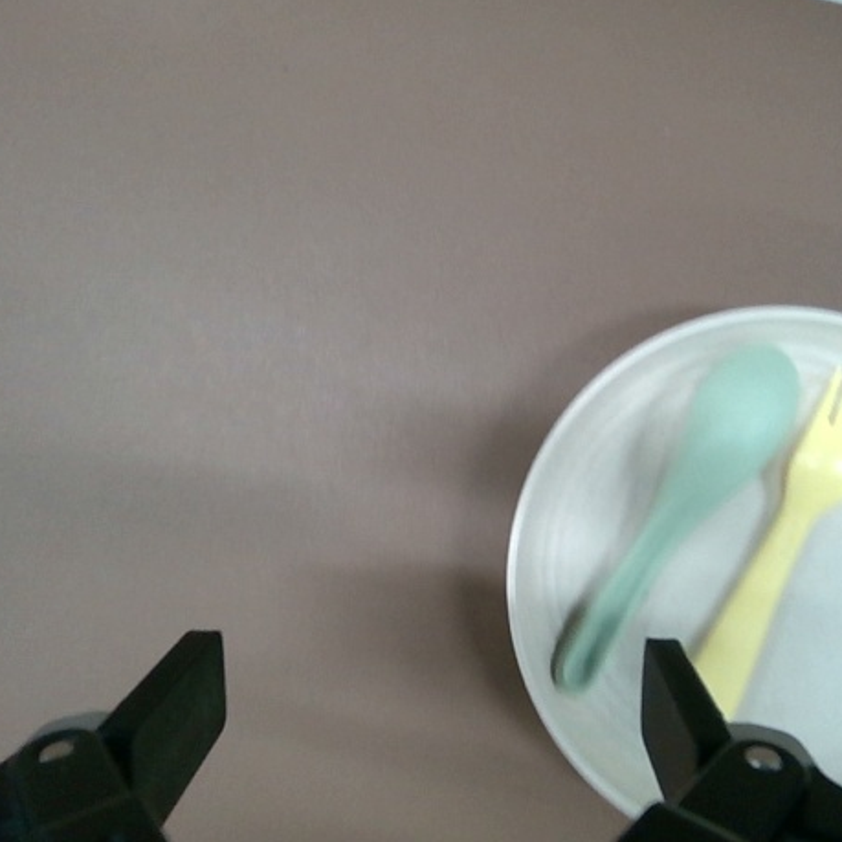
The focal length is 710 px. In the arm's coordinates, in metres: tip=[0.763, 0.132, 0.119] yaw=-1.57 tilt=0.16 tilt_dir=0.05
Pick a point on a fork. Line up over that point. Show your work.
Fork: at (830, 461)
Spot straight below the gripper: (456, 587)
Offset right in the picture ≈ 0.142 m
Offset up in the picture ≈ 0.048 m
Picture right, in the arm's axes = (cos(yaw), sin(yaw)) = (cos(-1.57), sin(-1.57)) = (0.001, -1.000)
Picture up, in the arm's axes = (-sin(yaw), cos(yaw)) = (1.000, 0.001)
Move = offset right * picture right + offset up * picture up = 0.142 * (0.001, -1.000) + 0.048 * (1.000, 0.001) = (0.048, -0.142) m
New position = tip + move = (0.763, 0.132) + (0.048, -0.142) = (0.811, -0.010) m
Distance to move = sqrt(0.048^2 + (-0.142)^2) = 0.150 m
Already lined up (within 0.02 m)? 0.150 >= 0.02, so no
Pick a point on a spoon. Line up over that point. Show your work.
Spoon: at (743, 406)
Spot straight below the gripper: (456, 587)
Offset right in the picture ≈ 0.107 m
Offset up in the picture ≈ 0.069 m
Picture right, in the arm's axes = (cos(yaw), sin(yaw)) = (cos(-1.57), sin(-1.57)) = (0.001, -1.000)
Picture up, in the arm's axes = (-sin(yaw), cos(yaw)) = (1.000, 0.001)
Move = offset right * picture right + offset up * picture up = 0.107 * (0.001, -1.000) + 0.069 * (1.000, 0.001) = (0.069, -0.107) m
New position = tip + move = (0.763, 0.132) + (0.069, -0.107) = (0.832, 0.025) m
Distance to move = sqrt(0.069^2 + (-0.107)^2) = 0.127 m
Already lined up (within 0.02 m)? 0.127 >= 0.02, so no
